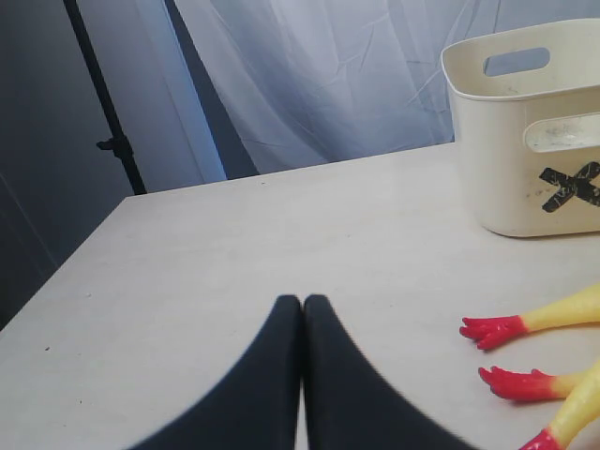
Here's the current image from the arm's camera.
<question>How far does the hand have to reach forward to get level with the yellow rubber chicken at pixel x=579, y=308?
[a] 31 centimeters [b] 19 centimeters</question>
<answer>b</answer>
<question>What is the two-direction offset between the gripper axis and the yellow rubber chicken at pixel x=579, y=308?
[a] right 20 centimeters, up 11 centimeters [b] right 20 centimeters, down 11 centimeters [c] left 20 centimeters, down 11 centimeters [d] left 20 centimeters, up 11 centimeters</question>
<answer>b</answer>
